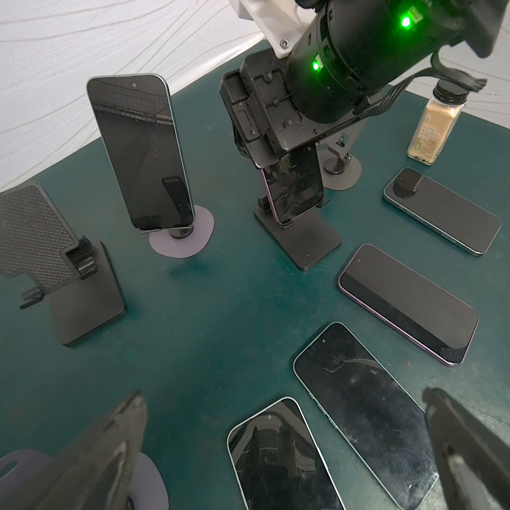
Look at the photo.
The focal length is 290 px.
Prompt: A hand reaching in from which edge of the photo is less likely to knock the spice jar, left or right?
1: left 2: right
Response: 1

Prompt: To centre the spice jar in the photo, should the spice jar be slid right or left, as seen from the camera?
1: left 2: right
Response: 1

